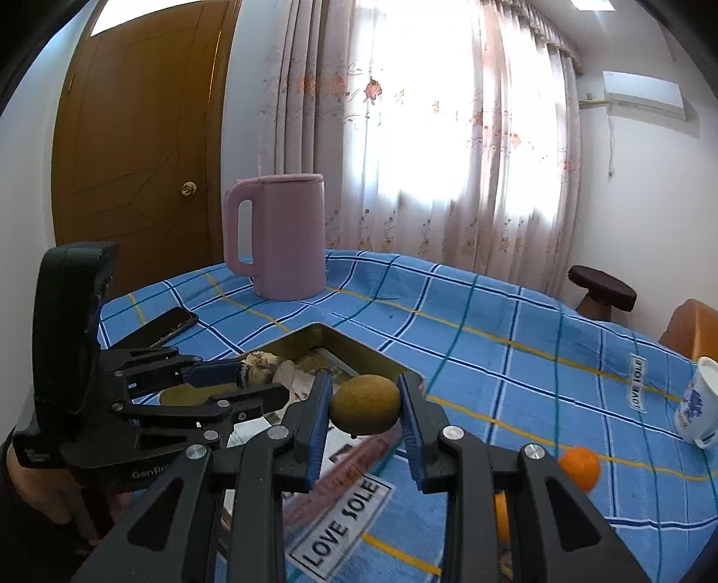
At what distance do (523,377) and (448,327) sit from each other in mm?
137

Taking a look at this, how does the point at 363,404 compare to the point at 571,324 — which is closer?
the point at 363,404

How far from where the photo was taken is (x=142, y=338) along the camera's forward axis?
12.29 inches

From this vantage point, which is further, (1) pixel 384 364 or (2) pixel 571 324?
(2) pixel 571 324

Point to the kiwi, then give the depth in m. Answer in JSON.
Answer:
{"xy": [365, 404], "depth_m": 0.097}

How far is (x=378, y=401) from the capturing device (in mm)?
97

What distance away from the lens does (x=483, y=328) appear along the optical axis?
0.382 m

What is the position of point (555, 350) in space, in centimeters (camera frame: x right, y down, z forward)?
(27.8, 6.0, 32.3)

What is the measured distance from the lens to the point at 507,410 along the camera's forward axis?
9.75 inches

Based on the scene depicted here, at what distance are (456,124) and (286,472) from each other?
4.901 feet

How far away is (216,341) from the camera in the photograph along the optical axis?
33.3 centimetres

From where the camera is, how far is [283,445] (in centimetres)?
7.0

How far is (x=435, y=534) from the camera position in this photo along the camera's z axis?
5.49 inches

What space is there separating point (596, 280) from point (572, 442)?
1.906m

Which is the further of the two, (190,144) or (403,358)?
(190,144)

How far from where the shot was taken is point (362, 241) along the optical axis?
1.153 metres

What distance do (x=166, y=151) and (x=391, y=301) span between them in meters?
1.013

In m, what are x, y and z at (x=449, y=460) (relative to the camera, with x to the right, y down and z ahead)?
(0.025, 0.043, 0.067)
